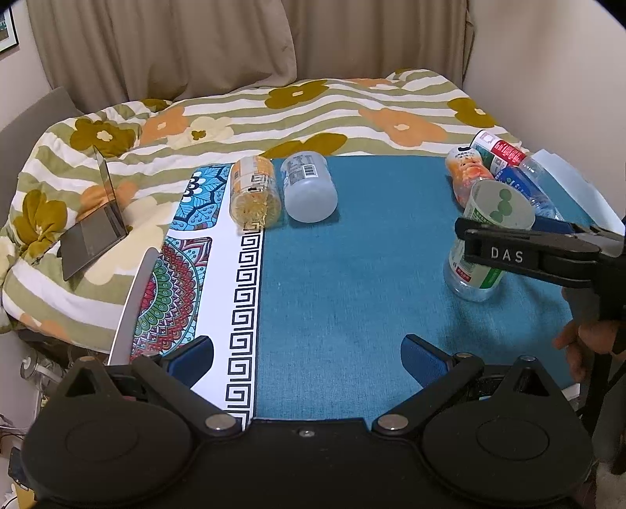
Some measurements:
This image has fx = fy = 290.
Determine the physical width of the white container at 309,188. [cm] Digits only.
5.6

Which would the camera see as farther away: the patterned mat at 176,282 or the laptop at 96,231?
laptop

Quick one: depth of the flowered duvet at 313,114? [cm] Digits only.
85.6

